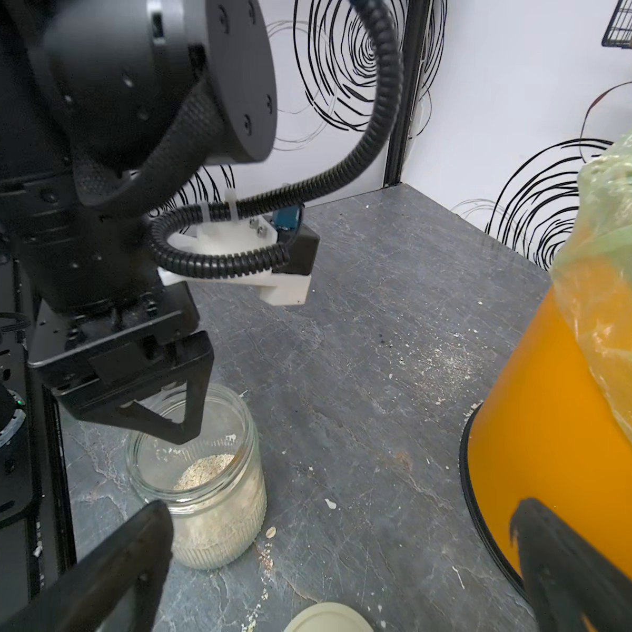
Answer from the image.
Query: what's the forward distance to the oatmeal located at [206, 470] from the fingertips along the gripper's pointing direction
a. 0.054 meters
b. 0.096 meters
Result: b. 0.096 meters
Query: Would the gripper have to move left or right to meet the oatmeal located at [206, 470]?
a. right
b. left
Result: b. left
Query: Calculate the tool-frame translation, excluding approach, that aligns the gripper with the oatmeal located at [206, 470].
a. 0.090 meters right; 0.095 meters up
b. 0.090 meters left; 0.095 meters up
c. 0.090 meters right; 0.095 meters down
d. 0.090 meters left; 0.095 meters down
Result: d. 0.090 meters left; 0.095 meters down
